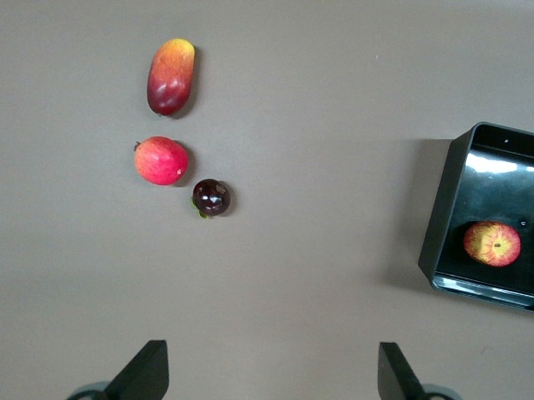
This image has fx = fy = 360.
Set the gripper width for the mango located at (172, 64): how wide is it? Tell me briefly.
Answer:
My estimate is 6.5 centimetres.
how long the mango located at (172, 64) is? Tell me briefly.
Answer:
11.7 centimetres or so.
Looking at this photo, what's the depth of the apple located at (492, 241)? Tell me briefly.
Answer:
The apple located at (492, 241) sits about 53.1 centimetres away.
